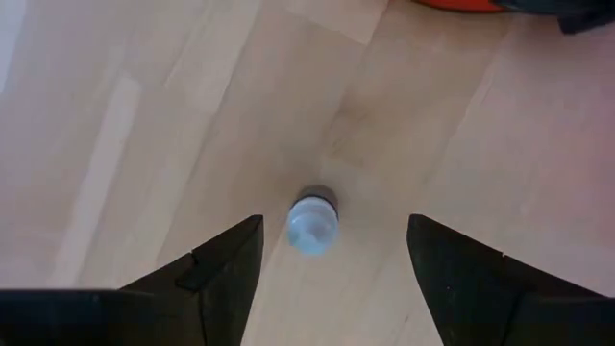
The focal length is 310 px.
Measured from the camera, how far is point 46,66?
13.7 centimetres

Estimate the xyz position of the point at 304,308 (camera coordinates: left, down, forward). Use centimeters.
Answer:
(0.3, 6.1, 14.3)

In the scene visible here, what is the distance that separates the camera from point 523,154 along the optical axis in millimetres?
127

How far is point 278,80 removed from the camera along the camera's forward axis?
13.1 cm

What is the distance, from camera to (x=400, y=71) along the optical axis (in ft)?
0.41

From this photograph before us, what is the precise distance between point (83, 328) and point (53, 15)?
0.511 feet

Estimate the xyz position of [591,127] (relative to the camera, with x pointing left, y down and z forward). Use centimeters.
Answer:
(-11.3, -2.0, 12.4)

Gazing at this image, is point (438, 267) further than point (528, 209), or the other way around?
point (528, 209)

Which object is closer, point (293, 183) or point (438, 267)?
point (438, 267)

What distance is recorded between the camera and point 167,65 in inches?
5.24

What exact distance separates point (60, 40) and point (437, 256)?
0.17 m

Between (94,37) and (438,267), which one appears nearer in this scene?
(438,267)

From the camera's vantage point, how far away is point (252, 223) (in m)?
0.10

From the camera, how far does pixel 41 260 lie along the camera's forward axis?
150 mm

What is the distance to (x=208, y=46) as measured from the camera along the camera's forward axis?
13.1 centimetres

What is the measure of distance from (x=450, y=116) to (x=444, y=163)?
20mm

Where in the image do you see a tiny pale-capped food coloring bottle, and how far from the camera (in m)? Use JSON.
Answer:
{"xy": [312, 224], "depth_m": 0.117}

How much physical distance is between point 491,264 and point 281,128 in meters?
0.09
